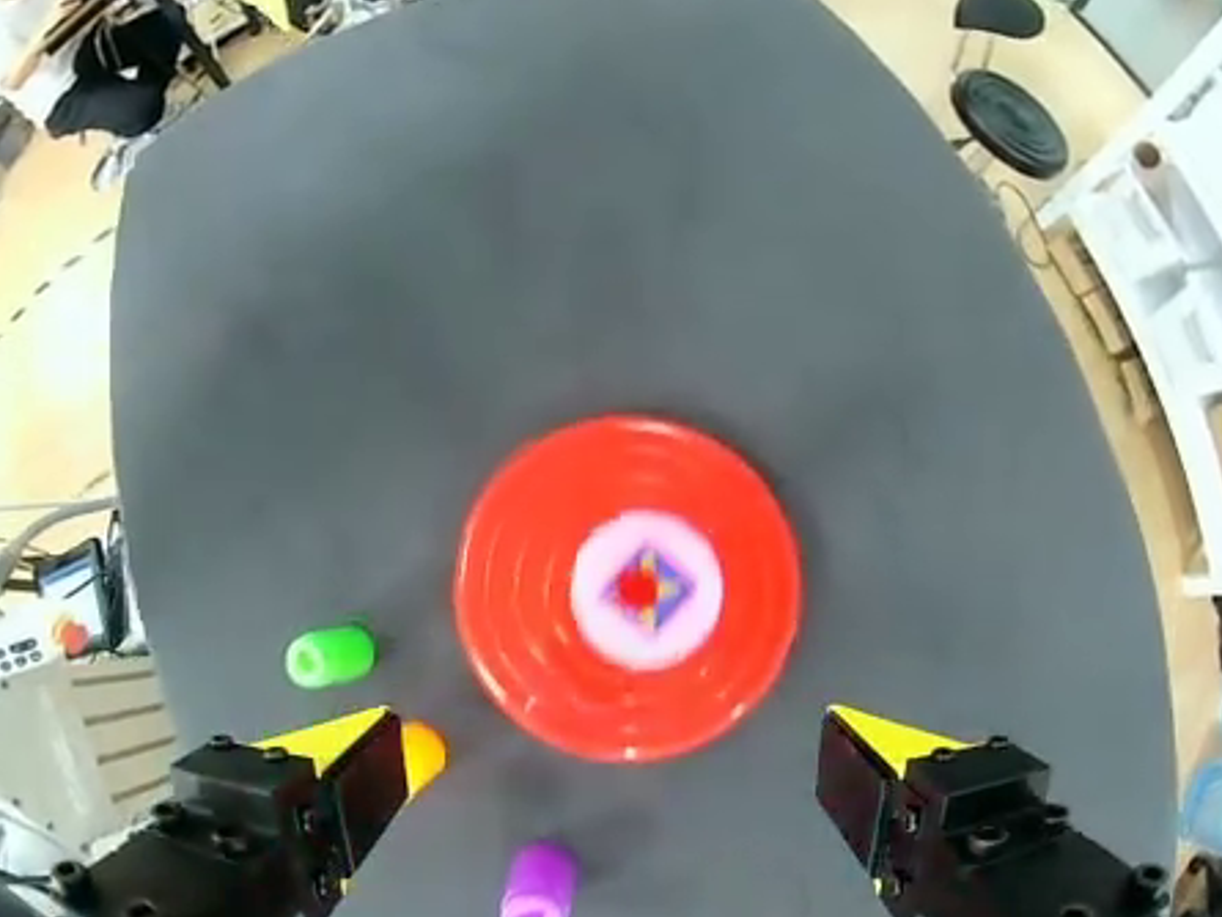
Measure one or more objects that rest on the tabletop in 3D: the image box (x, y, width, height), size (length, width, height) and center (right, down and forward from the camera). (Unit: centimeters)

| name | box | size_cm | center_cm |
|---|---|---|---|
| green cylinder | [286, 623, 90, 66] | [2.9, 2.8, 5.4] | [-13.9, 9.5, 25.8] |

